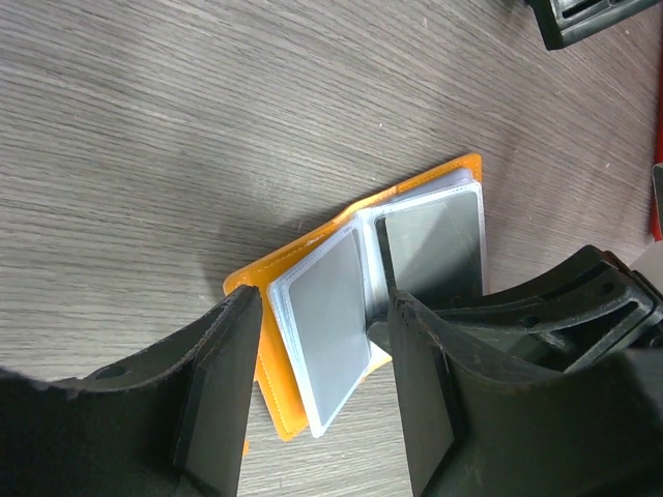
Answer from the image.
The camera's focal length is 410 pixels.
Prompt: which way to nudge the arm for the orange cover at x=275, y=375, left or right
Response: left

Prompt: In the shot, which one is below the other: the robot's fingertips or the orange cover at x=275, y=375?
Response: the orange cover at x=275, y=375

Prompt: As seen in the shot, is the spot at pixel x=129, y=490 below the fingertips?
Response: yes

